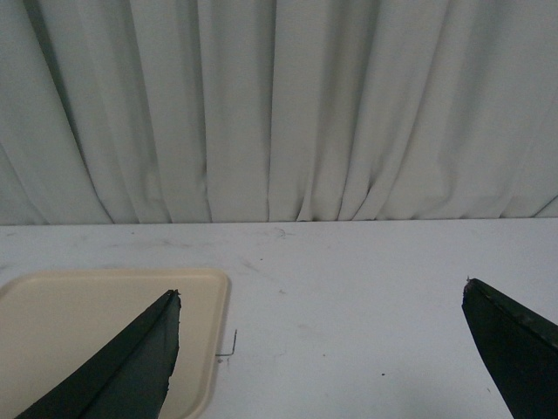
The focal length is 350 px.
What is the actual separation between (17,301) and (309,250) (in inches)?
16.53

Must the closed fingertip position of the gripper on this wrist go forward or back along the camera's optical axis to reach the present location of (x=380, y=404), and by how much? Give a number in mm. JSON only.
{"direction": "forward", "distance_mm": 243}

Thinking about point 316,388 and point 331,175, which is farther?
point 331,175

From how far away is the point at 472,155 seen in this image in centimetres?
55.0

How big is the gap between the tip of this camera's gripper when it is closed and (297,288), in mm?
398

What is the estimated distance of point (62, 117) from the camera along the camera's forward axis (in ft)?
1.672

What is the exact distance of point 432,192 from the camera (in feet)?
1.952

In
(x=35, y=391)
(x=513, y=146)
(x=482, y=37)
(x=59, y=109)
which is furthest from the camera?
(x=513, y=146)

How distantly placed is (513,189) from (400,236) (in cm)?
21.1

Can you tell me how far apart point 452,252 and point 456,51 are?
300 mm

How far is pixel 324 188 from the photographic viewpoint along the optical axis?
0.591 m

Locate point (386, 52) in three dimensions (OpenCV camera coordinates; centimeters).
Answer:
(13.9, -20.9, 44.8)

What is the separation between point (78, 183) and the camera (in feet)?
1.892

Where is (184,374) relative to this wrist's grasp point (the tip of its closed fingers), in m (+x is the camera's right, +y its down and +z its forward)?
(-0.110, 0.150, 0.269)

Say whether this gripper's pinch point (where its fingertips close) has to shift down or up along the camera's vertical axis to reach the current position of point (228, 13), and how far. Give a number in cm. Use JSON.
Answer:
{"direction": "up", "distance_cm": 27.1}

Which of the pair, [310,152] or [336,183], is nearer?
[310,152]

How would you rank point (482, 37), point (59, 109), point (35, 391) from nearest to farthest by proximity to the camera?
point (35, 391), point (482, 37), point (59, 109)

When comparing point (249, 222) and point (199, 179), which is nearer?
point (199, 179)

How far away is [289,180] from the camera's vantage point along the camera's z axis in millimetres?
568

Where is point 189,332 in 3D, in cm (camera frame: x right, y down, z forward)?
(-10.9, 14.4, 41.9)

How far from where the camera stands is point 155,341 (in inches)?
3.23

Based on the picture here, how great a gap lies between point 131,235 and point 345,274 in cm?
37.4

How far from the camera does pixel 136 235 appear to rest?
1.992 ft

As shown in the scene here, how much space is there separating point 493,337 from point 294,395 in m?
0.309

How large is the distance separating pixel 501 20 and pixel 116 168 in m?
0.591

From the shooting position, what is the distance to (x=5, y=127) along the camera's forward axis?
1.660 feet

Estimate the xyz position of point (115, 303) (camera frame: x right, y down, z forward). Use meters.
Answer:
(-0.219, 0.120, 0.462)
